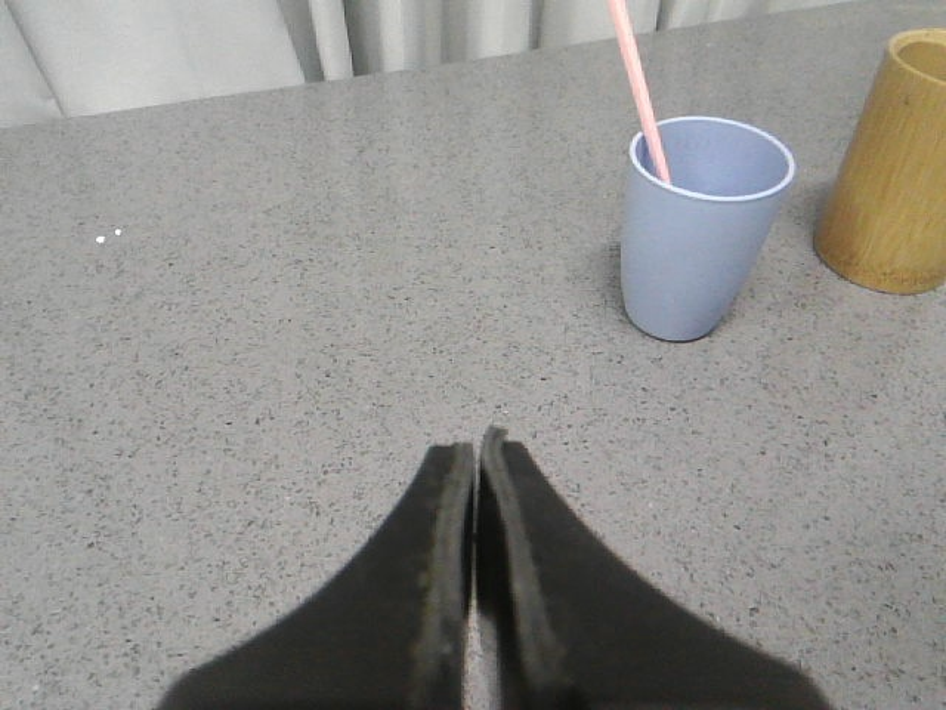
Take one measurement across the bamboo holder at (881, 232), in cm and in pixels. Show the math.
Real span ≈ 12.8 cm
Edges: (880, 67), (880, 290)
Span in the image = 290 - 67 = 223 px
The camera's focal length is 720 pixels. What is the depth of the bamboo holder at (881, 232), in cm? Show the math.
Distance = focal length * real span / span in the image = 720 * 12.8 / 223 = 41.3 cm
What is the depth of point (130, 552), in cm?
31.8
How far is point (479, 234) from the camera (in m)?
0.485
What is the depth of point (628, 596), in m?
0.074
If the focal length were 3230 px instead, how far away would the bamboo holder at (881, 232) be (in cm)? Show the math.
Distance = focal length * real span / span in the image = 3230 * 12.8 / 223 = 185.4 cm
